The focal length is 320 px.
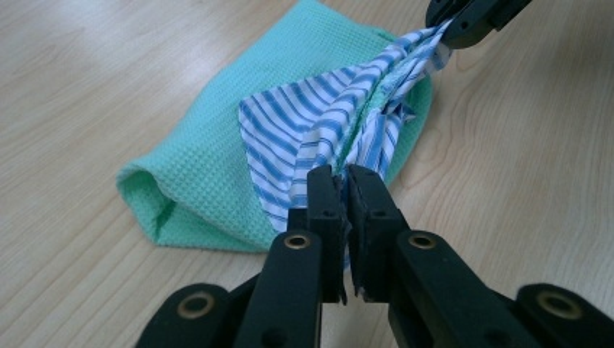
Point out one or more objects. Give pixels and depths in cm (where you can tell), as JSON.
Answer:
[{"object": "green cloth", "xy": [217, 167], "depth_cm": 14.0}, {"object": "striped cloth", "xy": [304, 131]}]

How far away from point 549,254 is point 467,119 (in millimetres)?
80

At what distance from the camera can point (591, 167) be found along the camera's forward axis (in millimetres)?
159

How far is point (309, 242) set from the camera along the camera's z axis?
71mm

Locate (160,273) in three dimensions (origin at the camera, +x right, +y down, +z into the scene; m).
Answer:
(-0.067, 0.045, 0.143)

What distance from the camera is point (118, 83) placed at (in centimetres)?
21.3

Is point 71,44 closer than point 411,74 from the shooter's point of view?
No

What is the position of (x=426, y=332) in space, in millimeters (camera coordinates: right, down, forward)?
(24, 32, 64)

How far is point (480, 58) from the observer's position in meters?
0.205

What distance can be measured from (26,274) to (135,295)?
5.6 cm

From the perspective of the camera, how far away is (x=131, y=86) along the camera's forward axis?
21.1 centimetres

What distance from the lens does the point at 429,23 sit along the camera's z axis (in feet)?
0.480

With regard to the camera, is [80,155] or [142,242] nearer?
[142,242]

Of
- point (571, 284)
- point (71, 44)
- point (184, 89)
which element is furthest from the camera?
point (71, 44)

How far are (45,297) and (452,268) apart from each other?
17.0 centimetres

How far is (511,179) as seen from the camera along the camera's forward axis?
6.22 inches

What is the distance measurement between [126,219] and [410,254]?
0.479 feet

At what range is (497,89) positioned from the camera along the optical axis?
0.624ft
